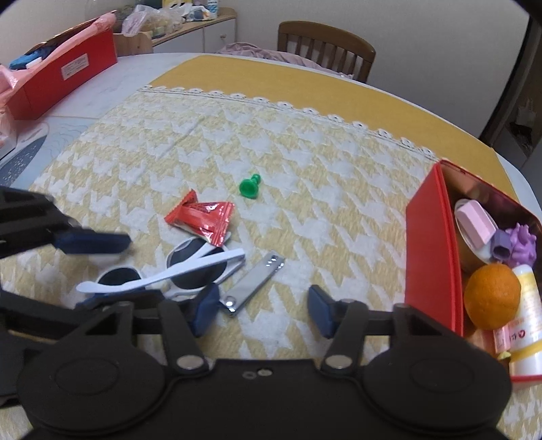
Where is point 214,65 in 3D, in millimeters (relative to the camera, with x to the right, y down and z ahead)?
(-98, -318, 403)

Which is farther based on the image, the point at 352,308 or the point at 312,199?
the point at 312,199

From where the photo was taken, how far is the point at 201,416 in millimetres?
39

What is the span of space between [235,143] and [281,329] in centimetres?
19.6

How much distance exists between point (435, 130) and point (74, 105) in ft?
2.192

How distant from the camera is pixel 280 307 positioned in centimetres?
16.5

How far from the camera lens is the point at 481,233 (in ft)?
0.535

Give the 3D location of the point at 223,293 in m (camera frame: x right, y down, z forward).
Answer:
(-0.029, 0.043, 0.167)

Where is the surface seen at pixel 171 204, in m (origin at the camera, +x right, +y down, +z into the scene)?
(-0.082, -0.023, 0.208)

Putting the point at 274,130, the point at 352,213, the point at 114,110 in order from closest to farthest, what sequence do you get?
the point at 352,213, the point at 274,130, the point at 114,110

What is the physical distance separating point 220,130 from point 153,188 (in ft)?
0.358

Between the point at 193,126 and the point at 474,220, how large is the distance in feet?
1.037

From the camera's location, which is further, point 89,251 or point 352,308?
point 89,251

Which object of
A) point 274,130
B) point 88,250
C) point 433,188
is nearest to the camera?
point 88,250

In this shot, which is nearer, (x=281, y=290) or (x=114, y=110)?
(x=281, y=290)

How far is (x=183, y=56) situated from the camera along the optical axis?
46.0 centimetres

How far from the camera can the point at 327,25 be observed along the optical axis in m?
0.740

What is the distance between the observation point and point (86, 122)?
0.976 feet

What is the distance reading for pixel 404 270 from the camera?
18.7 centimetres

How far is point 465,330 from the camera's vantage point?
5.95 inches

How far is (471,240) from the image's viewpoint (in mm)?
169

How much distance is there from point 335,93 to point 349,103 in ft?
0.115

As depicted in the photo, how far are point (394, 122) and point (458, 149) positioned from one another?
12.8cm
